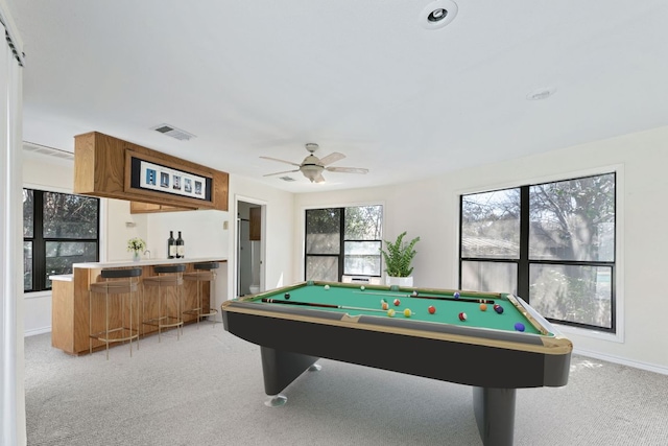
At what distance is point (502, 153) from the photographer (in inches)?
151

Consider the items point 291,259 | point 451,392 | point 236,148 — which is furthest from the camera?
point 291,259

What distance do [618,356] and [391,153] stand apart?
11.0ft

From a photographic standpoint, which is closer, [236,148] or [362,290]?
[362,290]

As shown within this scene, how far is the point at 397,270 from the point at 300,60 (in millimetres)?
3879

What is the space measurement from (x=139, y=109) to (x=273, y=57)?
1.49 meters

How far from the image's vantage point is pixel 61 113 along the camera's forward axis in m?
2.72

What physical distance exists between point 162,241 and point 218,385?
3741 millimetres

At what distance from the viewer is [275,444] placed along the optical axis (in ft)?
6.37

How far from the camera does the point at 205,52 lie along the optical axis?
6.09ft

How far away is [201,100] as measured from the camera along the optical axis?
248 cm

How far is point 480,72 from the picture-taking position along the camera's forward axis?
205cm

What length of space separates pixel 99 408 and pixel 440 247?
463 centimetres

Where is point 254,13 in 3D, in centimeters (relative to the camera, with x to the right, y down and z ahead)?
(-41, -107, 154)

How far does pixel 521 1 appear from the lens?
1.45 meters

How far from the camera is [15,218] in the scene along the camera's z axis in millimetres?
1577

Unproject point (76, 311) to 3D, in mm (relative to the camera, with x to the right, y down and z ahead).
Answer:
(-2873, 991, 3385)

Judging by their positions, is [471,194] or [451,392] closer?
[451,392]

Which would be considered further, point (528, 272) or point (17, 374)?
point (528, 272)

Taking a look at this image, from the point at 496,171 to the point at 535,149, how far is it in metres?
0.69

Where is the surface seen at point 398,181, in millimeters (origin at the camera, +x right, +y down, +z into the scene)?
(1164, -757, 5496)

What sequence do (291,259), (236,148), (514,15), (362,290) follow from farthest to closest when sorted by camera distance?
1. (291,259)
2. (236,148)
3. (362,290)
4. (514,15)

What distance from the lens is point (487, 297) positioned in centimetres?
276
